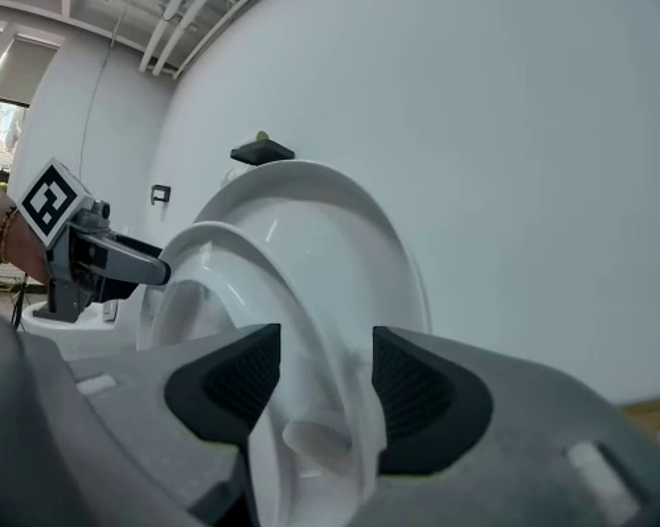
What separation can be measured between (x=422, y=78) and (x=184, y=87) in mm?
2253

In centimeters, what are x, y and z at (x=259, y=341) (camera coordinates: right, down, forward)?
(-3.0, 3.4, 8.3)

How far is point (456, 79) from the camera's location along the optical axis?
236 millimetres

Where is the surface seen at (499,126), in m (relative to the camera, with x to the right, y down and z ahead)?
(0.279, -0.212, 0.218)

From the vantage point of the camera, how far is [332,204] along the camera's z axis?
0.610 ft

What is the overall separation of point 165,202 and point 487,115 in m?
1.624

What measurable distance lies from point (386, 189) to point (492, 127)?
0.705ft

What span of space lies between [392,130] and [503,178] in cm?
21.5

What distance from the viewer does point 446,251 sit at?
0.289 metres

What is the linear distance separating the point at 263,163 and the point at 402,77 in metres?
0.379

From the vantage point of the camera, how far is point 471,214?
0.864ft

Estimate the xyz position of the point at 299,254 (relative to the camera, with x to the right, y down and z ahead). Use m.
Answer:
(-0.032, -0.009, 0.206)

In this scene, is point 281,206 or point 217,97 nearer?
point 281,206

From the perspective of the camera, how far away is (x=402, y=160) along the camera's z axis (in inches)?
12.30

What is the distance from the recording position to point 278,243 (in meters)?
0.220

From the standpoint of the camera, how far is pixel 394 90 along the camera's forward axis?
0.990 feet

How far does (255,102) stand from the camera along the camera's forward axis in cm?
54.4

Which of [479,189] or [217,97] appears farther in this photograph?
[217,97]

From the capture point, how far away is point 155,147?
157.9 centimetres

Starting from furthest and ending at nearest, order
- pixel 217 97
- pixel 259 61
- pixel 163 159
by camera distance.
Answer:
pixel 163 159 → pixel 217 97 → pixel 259 61

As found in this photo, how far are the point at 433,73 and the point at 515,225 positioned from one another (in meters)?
0.323

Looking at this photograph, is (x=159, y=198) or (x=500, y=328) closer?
(x=500, y=328)

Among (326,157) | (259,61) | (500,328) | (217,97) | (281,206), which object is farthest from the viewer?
(217,97)
